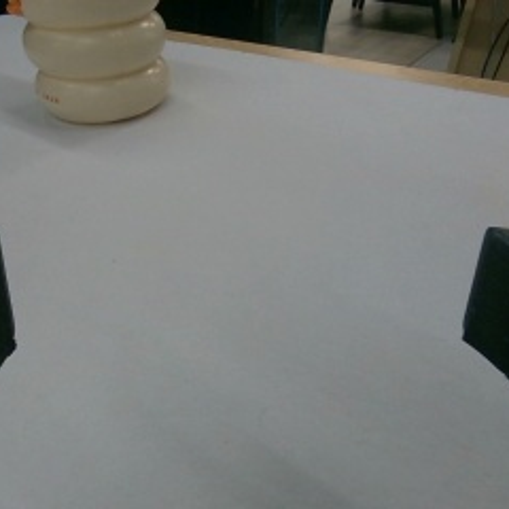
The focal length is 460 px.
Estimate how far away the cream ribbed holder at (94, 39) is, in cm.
32.1
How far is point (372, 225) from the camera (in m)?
0.226
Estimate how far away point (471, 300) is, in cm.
8.6
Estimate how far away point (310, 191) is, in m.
0.254
